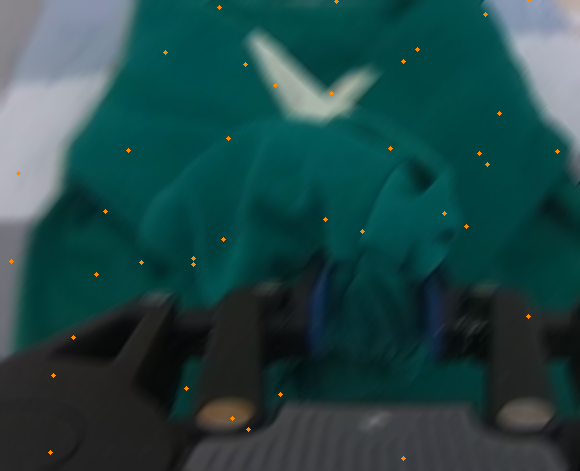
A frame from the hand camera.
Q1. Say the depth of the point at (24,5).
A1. 64.3 cm

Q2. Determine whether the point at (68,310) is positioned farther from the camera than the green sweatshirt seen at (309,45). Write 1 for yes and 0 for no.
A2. 0

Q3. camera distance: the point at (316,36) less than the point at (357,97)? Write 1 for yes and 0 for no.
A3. 0

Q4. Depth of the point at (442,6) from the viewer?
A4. 43.8 cm

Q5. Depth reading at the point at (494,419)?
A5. 6.2 cm

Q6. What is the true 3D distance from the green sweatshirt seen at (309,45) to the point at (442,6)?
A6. 13.7 cm

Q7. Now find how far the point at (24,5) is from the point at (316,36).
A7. 48.7 cm

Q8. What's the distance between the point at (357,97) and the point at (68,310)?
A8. 30.4 cm

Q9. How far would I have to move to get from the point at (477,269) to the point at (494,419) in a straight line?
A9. 31.5 cm

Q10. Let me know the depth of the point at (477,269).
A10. 35.7 cm

